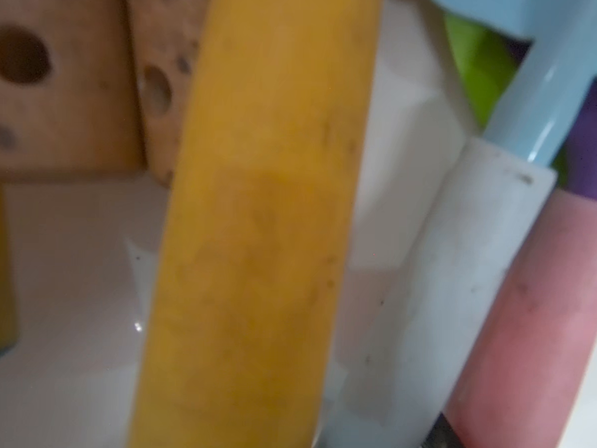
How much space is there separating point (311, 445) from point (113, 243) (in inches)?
2.74

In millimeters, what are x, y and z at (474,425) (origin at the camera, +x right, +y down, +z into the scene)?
(40, 43, 67)

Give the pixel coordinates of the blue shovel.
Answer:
(425, 310)

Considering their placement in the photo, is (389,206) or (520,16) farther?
(389,206)

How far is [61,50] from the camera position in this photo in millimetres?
54

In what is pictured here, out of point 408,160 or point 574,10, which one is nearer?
point 574,10

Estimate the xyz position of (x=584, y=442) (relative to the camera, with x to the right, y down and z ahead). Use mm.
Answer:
(87, 63, 85)

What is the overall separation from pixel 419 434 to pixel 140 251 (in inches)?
3.12

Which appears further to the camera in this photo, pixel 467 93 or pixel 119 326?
pixel 119 326

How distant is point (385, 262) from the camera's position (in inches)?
3.25

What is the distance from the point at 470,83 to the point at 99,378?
4.59 inches

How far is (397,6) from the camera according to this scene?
2.61 inches

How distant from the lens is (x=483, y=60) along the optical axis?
62 millimetres

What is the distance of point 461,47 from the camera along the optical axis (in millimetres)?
62

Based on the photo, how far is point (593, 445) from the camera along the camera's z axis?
0.278ft

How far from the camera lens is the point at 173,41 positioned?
0.173ft

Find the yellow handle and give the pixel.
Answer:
(253, 258)

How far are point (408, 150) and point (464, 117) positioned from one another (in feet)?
0.045

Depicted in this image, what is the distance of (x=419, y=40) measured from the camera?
67 mm
